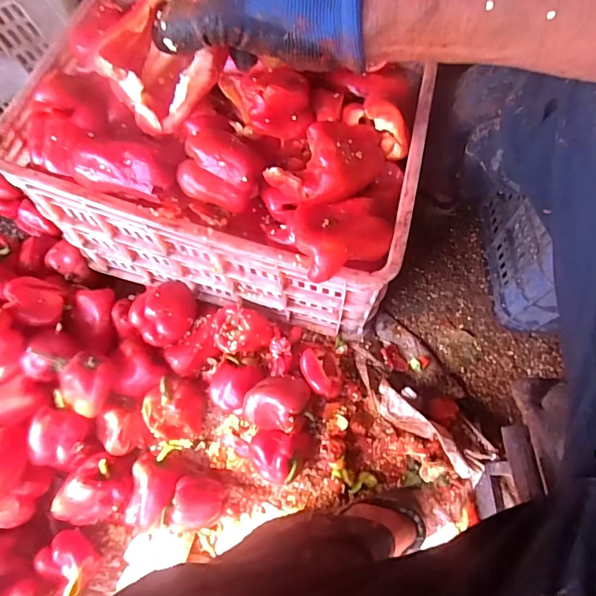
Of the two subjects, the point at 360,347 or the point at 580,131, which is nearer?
the point at 580,131

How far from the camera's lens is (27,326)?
0.722m

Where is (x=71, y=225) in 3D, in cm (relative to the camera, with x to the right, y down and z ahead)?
(-31.5, -10.2, 65.4)

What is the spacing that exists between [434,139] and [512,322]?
0.320 metres

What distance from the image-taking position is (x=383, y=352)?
0.745m

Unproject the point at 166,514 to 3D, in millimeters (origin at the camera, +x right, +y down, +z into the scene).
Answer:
(-183, 305, 674)

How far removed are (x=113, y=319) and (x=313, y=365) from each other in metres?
0.338

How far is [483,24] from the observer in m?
0.259

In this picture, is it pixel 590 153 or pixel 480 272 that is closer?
pixel 590 153

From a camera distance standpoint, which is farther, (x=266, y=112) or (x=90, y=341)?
(x=90, y=341)

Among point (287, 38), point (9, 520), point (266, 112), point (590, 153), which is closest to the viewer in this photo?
point (287, 38)

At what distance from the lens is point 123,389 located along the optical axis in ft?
2.400

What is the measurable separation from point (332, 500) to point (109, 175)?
547mm

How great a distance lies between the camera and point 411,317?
0.779m

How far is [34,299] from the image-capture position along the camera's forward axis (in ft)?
2.390

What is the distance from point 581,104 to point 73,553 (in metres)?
0.822

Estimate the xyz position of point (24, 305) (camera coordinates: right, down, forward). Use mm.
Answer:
(-412, 9, 720)

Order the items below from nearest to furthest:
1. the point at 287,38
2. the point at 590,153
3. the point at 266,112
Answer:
1. the point at 287,38
2. the point at 590,153
3. the point at 266,112

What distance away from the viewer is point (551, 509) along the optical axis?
1.160ft

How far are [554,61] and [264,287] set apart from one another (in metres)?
0.440

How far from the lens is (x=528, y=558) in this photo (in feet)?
1.093

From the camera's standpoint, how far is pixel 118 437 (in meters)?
0.710

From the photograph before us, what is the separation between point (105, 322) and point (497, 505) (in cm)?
65.7
